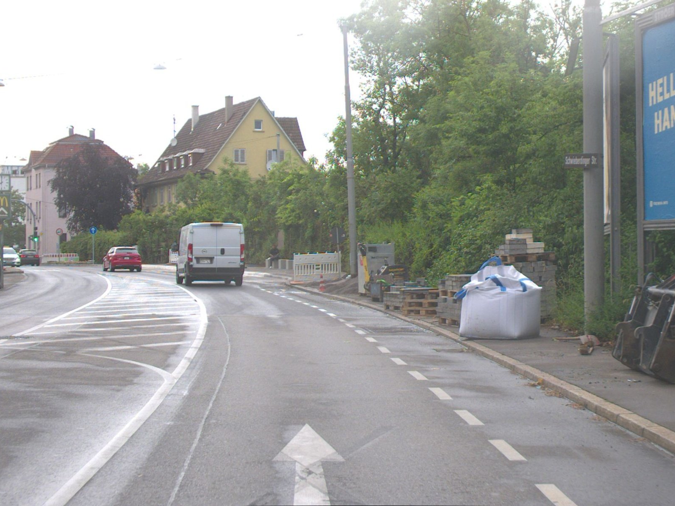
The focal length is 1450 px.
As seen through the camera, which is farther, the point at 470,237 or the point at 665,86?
the point at 470,237

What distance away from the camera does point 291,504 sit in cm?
832

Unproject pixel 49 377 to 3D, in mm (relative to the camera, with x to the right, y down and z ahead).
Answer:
(-3107, 1328, 15630)

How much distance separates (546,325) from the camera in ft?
69.1

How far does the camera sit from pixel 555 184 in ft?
90.5

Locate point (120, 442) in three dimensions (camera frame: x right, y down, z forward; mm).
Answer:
(-1648, 1424, 10984)

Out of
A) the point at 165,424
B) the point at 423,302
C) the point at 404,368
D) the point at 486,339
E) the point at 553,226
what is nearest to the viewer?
the point at 165,424

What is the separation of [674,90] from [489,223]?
13438 millimetres

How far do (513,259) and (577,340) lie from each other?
4.34 meters

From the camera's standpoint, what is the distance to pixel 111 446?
10.4 m

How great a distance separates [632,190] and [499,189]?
9.89m

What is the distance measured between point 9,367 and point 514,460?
8287 millimetres

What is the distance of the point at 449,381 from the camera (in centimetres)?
1573

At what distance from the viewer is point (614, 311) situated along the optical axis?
64.3 ft

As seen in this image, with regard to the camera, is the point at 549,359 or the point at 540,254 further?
the point at 540,254

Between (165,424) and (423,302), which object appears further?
(423,302)

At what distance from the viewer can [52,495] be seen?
857cm

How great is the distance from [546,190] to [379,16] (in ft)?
113

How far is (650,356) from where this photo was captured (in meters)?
15.2

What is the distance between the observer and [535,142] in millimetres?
29650

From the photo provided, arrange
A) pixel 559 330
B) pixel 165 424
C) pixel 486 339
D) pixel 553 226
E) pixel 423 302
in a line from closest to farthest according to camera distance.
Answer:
pixel 165 424 < pixel 486 339 < pixel 559 330 < pixel 553 226 < pixel 423 302

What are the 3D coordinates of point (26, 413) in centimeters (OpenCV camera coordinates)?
(-267, 137, 1247)

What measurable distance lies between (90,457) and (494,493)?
3.05 metres
